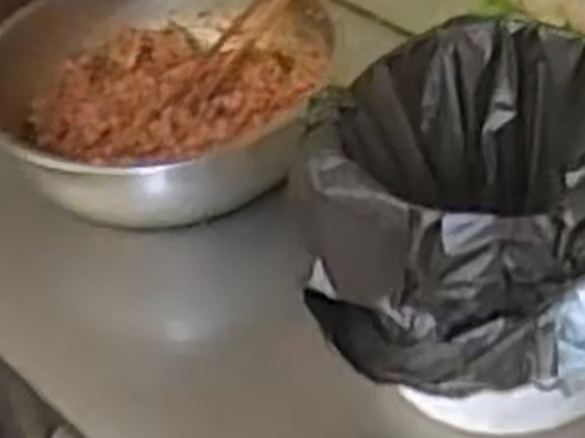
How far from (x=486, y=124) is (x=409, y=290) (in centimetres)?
18.5

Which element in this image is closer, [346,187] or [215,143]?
[346,187]

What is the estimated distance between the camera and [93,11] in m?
1.168

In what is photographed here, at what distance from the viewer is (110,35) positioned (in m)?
1.158

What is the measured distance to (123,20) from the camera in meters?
1.166

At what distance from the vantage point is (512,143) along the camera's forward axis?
873 mm

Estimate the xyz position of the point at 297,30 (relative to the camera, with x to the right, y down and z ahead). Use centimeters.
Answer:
(0.5, -17.4, 114.5)

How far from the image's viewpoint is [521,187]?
2.910ft

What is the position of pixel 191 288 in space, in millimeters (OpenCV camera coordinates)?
(-82, 57, 1027)

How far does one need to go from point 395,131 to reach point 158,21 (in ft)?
1.347

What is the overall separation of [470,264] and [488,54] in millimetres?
201

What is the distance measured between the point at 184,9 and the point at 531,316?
1.897 feet

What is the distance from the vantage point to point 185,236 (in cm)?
103.0

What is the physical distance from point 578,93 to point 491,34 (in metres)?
0.074

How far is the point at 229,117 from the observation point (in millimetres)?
1075

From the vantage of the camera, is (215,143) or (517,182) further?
(215,143)

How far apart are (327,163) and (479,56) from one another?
0.163 meters

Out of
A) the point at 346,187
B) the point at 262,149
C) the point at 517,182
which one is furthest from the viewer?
the point at 262,149

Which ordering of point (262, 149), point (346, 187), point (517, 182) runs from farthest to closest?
point (262, 149)
point (517, 182)
point (346, 187)

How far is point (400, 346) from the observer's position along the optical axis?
2.480ft

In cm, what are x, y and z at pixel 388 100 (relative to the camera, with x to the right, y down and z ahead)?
(6.4, -7.9, 82.1)

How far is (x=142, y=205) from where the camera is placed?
1013 mm
